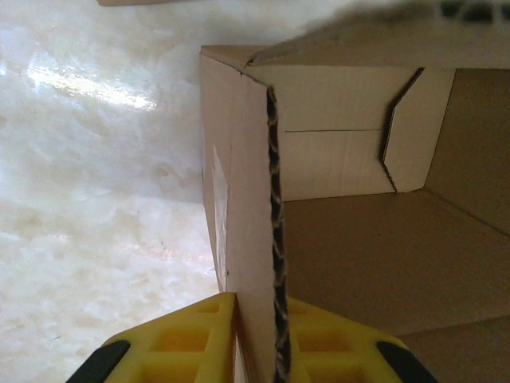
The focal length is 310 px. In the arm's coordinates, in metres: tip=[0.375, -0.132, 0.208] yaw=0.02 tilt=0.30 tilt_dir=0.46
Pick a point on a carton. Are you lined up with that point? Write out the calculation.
Carton: pixel (358, 133)
Going straight down, the gripper lands at: (191, 163)
Gap right in the picture ≈ 0.152 m
Gap up in the picture ≈ 0.023 m
Picture right, in the arm's axes = (cos(yaw), sin(yaw)) = (cos(0.02), sin(0.02)) = (1.000, 0.020)
Picture up, in the arm's axes = (-sin(yaw), cos(yaw)) = (-0.020, 1.000)
Move = gap right · picture right + gap up · picture up = 0.152 · (1.000, 0.020) + 0.023 · (-0.020, 1.000) = (0.152, 0.026) m
Target = tip + move = (0.375, -0.132) + (0.152, 0.026) = (0.527, -0.106) m
Length of the move = √(0.152² + 0.026²) = 0.154 m
Lined up (within 0.02 m)? 0.154 ≥ 0.02, so no
